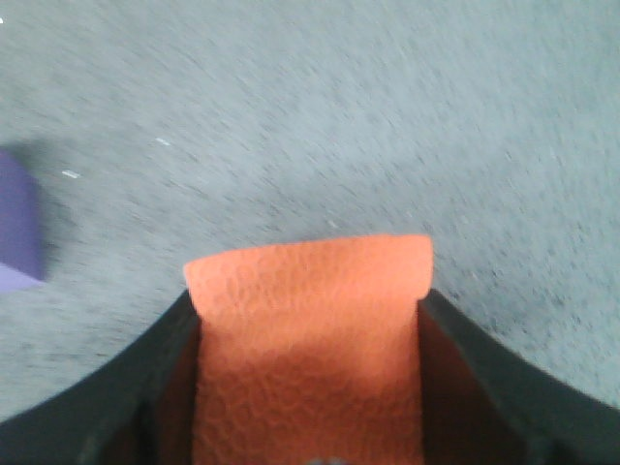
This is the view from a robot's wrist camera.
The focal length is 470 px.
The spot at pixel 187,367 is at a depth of 9.2 centimeters.
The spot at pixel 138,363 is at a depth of 8.2 centimeters.
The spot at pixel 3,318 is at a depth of 24.1 centimeters.
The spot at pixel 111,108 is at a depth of 28.8 centimeters.
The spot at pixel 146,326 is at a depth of 24.6 centimeters.
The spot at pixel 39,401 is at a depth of 23.0 centimeters.
